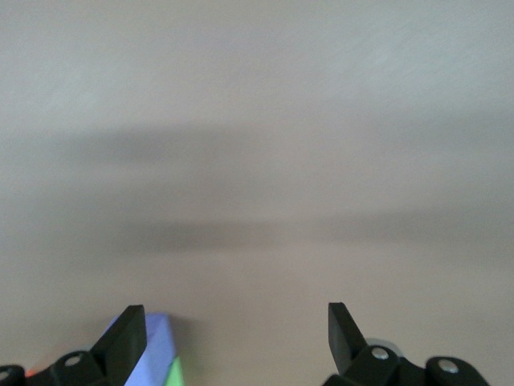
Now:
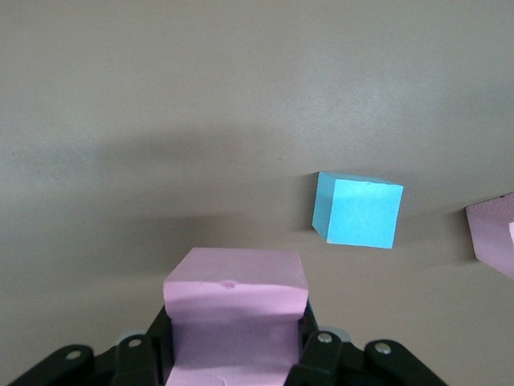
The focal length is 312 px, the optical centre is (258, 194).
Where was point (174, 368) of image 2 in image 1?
moved
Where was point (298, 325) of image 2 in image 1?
on the gripper
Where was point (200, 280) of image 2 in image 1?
moved
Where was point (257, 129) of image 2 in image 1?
out of view
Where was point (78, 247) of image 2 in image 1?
out of view
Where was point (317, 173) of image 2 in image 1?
out of view
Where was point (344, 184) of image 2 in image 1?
out of view
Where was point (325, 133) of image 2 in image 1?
out of view
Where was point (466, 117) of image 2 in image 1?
out of view
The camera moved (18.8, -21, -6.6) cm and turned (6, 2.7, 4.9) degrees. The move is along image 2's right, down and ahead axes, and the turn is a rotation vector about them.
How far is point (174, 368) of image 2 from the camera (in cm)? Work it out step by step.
Match in image 1: it moved, so can't triangulate
Depth ~ 13.4 cm
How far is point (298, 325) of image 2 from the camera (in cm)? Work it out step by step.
Match in image 1: it moves with the camera, so can't triangulate
Depth ~ 13.1 cm
